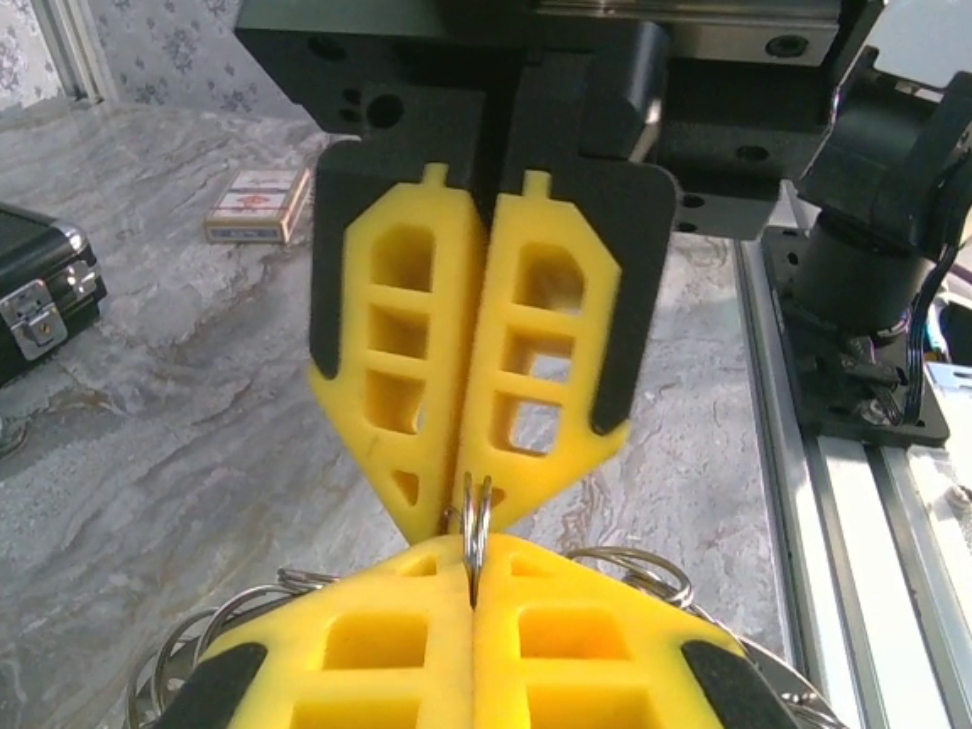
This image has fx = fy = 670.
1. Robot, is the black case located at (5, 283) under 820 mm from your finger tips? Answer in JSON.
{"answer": true}
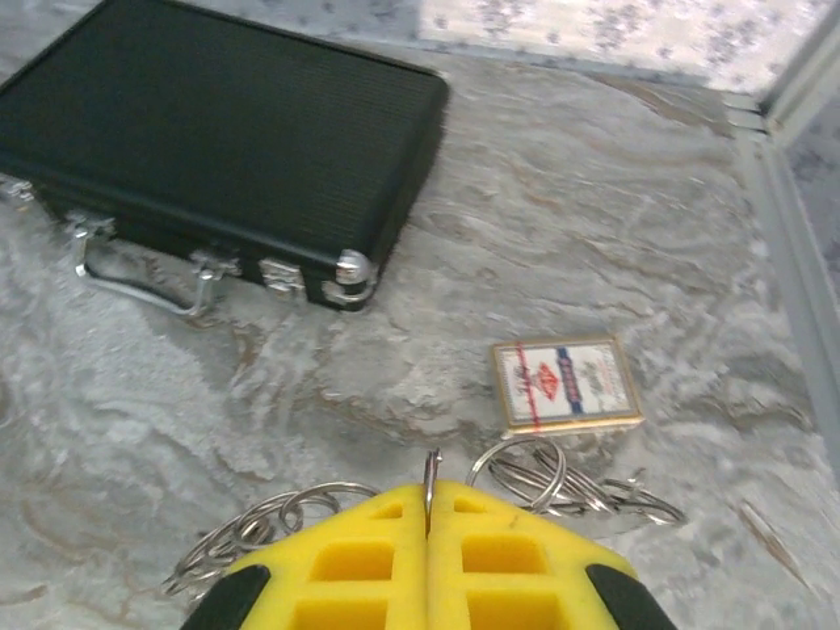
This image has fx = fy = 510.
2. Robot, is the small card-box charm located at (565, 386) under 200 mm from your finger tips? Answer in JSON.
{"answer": false}
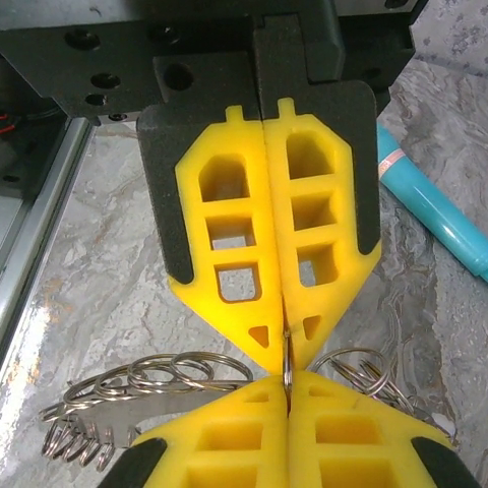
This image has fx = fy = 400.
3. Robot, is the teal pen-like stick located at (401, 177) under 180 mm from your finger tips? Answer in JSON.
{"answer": false}
